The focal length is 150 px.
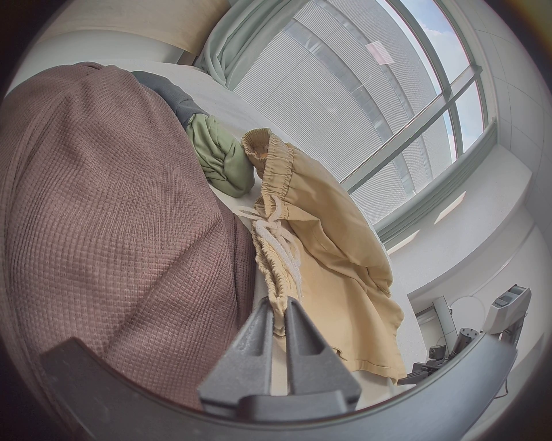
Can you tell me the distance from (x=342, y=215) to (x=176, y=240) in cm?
14.9

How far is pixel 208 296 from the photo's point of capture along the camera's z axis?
81mm

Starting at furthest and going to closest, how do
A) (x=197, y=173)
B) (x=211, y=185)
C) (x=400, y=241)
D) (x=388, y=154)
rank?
(x=400, y=241)
(x=388, y=154)
(x=211, y=185)
(x=197, y=173)

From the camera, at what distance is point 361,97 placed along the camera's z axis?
2.841 ft

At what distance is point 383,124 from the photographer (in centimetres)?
100.2

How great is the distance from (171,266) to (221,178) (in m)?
0.129

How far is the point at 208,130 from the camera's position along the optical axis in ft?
0.514

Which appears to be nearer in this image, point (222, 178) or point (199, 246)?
point (199, 246)

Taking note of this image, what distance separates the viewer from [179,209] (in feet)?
0.272

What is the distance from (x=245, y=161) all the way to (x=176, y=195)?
11.4 cm

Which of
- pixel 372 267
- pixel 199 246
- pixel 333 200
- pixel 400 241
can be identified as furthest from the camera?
pixel 400 241

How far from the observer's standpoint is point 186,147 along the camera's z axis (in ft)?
0.407

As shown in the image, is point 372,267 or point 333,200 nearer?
point 333,200

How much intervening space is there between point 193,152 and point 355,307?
28.3 centimetres

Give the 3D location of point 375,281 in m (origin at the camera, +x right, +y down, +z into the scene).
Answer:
(0.174, 0.106, 0.219)

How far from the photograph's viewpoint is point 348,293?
0.635 feet

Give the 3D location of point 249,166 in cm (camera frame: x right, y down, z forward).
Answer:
(-3.4, -7.1, 18.8)

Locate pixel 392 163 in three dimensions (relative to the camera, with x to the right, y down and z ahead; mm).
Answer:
(1135, -558, 1161)

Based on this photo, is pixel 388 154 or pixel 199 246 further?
pixel 388 154

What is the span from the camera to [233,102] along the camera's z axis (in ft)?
1.706

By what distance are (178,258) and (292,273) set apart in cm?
7.6

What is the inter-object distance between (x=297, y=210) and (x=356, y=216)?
66mm

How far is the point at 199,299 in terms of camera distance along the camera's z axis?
75 mm
